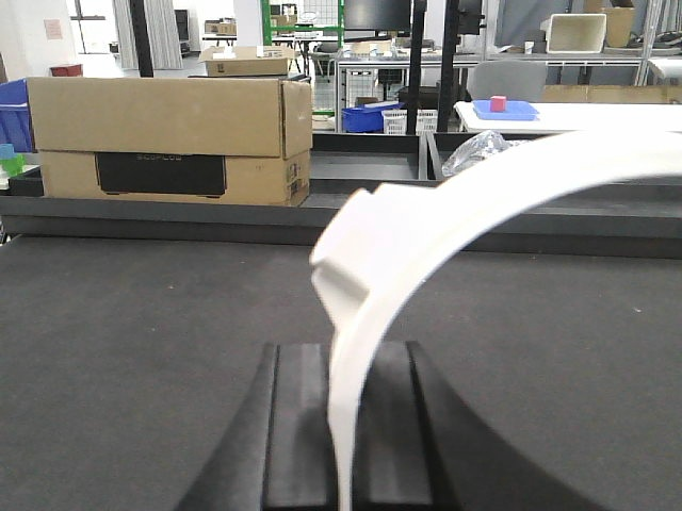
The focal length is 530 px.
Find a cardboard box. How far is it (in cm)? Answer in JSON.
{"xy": [117, 176], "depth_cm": 97.0}
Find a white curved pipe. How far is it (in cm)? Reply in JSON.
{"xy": [391, 234], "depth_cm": 8.7}
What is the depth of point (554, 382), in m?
0.620
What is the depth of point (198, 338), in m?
0.709
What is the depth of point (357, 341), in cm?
8.3
